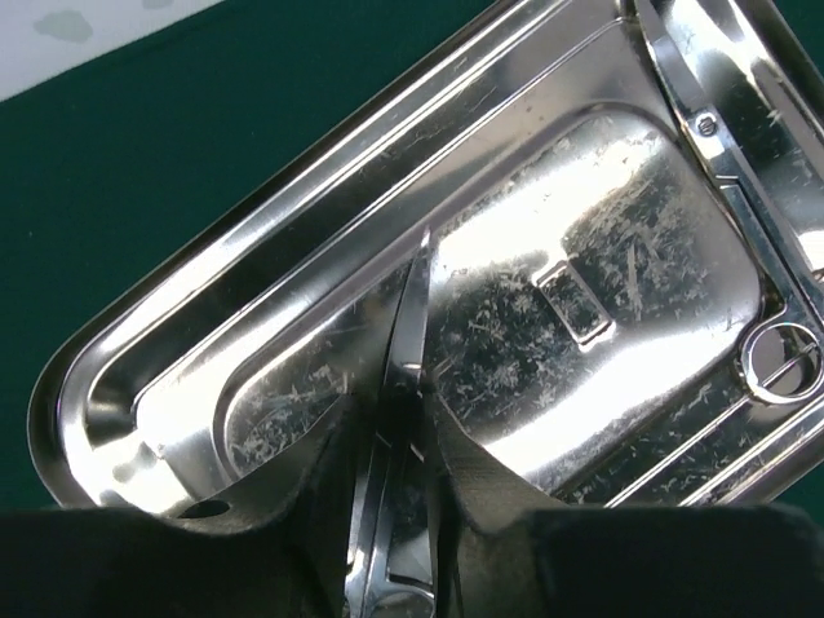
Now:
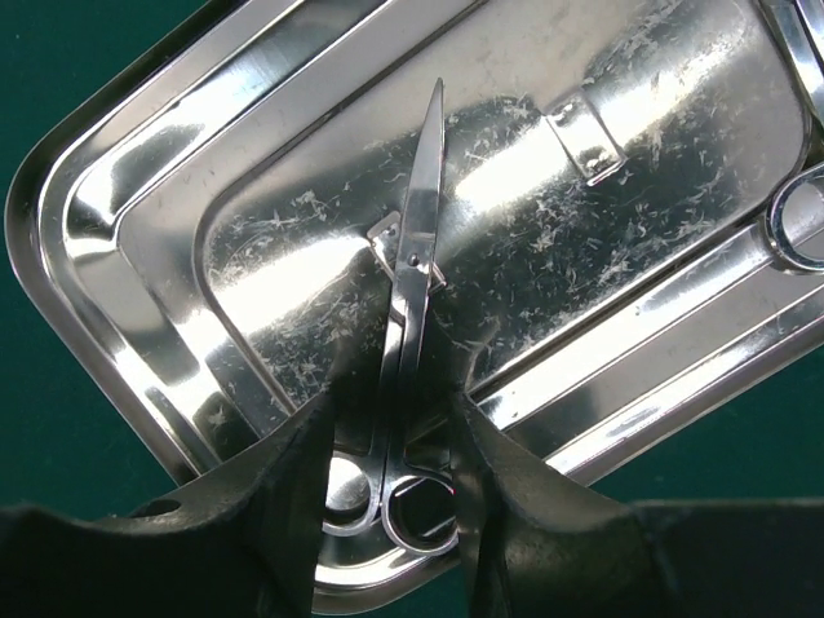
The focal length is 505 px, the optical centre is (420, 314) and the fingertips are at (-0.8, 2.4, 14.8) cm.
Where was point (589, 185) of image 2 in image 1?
[582, 345]
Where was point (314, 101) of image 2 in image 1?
[325, 283]
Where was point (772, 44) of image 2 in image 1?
[725, 218]
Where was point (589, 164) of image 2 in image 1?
[580, 327]
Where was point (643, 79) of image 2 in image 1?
[621, 252]
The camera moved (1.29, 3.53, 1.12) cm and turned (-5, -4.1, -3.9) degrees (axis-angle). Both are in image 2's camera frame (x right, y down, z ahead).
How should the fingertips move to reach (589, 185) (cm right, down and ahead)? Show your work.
Same point in image 1: (582, 345)
Lens distortion: small
Corrected for the turn = (582, 345) rotated by (5, 4.1, 3.9) degrees = (621, 314)
Parallax in y = 314 − 185 = 129 px
Pixels from centre = 314 − 314 = 0 px
Depth = (focal length × move down − pixels from centre × move ahead) ÷ parallax = (505 × 3.53 − 0 × 1.12) ÷ 129 = (1782.65 − 0) ÷ 129 = 1782.65 ÷ 129 = 13.8 cm
Right of the camera = (x − centre x) × depth ÷ focal length = (589 − 420) × 13.8 ÷ 505 = 4.6 cm
Down from the camera = (y − centre y) × depth ÷ focal length = (185 − 314) × 13.8 ÷ 505 = -3.5 cm
From the fingertips = (right, down, depth) − fingertips = (4.6, -3.5, 13.8) − (-0.8, 2.4, 14.8) = (5.4, -5.9, -1.0) cm
Between the fingers? no
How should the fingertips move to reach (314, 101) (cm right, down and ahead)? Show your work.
Same point in image 1: (325, 283)
Lens distortion: small
Corrected for the turn = (325, 283) rotated by (5, 4.1, 3.9) degrees = (365, 234)
Parallax in y = 234 − 101 = 133 px
Pixels from centre = 234 − 314 = -80 px
Depth = (focal length × move down − pixels from centre × move ahead) ÷ parallax = (505 × 3.53 − (-80) × 1.12) ÷ 133 = (1782.65 − (-89.6)) ÷ 133 = 1872.25 ÷ 133 = 14.1 cm
Right of the camera = (x − centre x) × depth ÷ focal length = (314 − 420) × 14.1 ÷ 505 = -3.0 cm
Down from the camera = (y − centre y) × depth ÷ focal length = (101 − 314) × 14.1 ÷ 505 = -5.9 cm
From the fingertips = (right, down, depth) − fingertips = (-3.0, -5.9, 14.1) − (-0.8, 2.4, 14.8) = (-2.2, -8.3, -0.7) cm
Between the fingers? no
